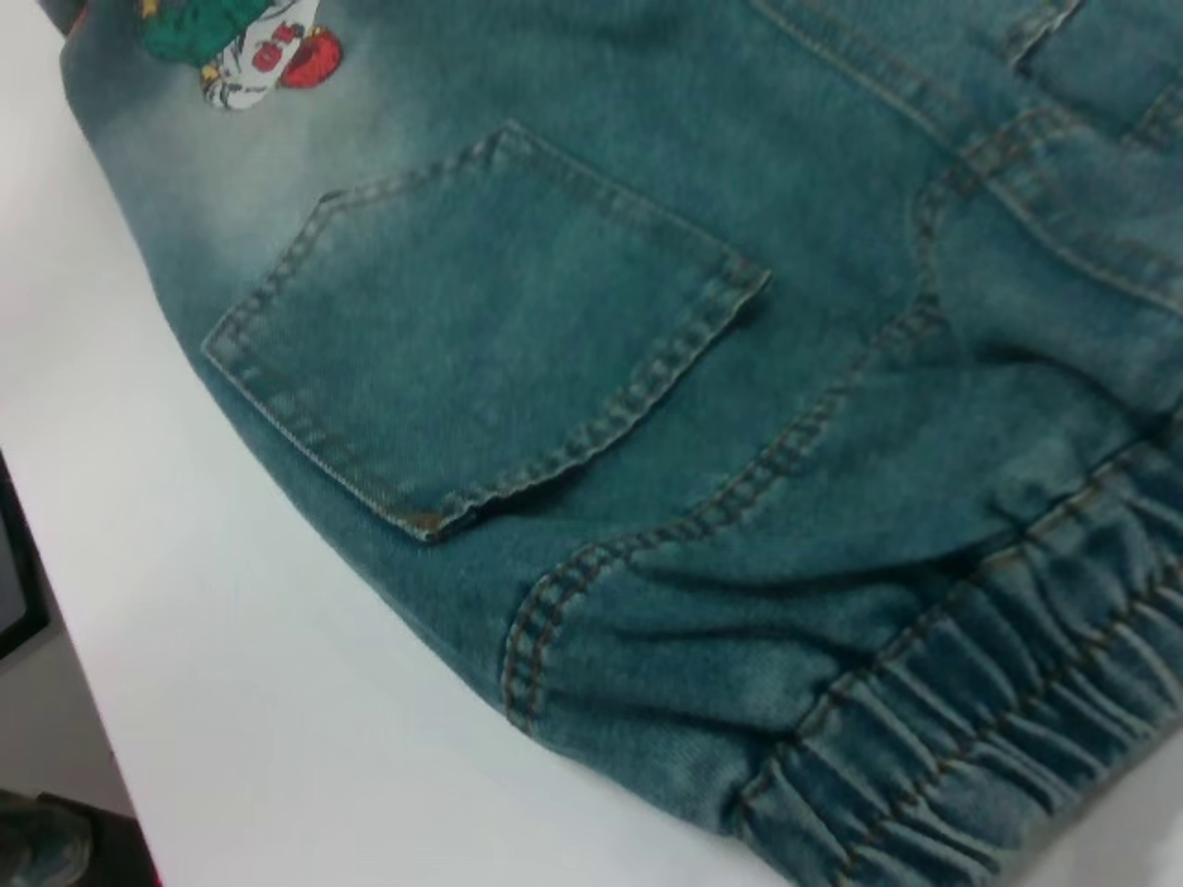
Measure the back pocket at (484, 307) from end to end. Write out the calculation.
True span ≈ 11.8 cm
Opposite edges: (337, 477), (599, 176)
Apparent span = sqrt((599 - 337)^2 + (477 - 176)^2) = 399 px
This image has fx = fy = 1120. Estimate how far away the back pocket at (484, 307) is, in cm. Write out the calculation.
Depth = focal length * true span / apparent span = 1120 * 11.8 / 399 = 33.1 cm
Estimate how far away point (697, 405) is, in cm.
28.2
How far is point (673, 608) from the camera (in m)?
0.248
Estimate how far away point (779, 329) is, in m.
0.283
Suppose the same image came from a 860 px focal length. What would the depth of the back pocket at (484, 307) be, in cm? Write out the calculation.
Depth = focal length * true span / apparent span = 860 * 11.8 / 399 = 25.4 cm
